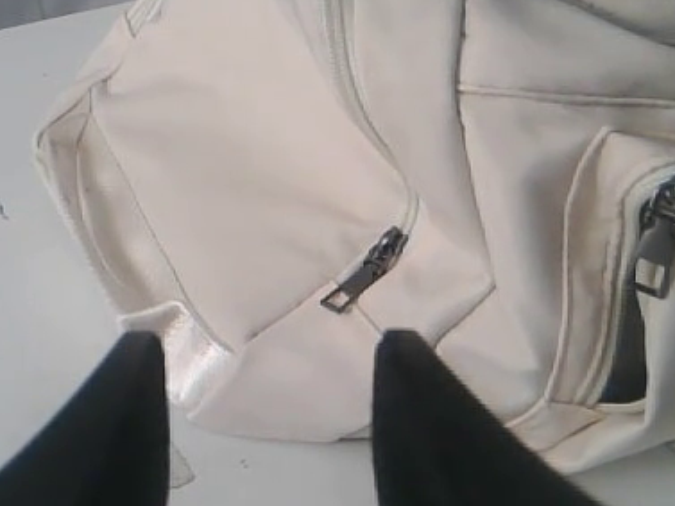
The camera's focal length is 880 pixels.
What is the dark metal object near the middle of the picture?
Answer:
A zipper pull
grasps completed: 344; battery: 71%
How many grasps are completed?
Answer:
344 grasps have been completed.
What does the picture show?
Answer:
A cream fabric bag with dark zipper pulls lies on a white surface, with two dark gripper fingers at the bottom edge.
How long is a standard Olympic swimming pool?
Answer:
An Olympic swimming pool is 50 metres long.
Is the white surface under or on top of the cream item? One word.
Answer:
Under
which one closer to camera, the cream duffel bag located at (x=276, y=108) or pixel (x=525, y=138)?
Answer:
pixel (x=525, y=138)
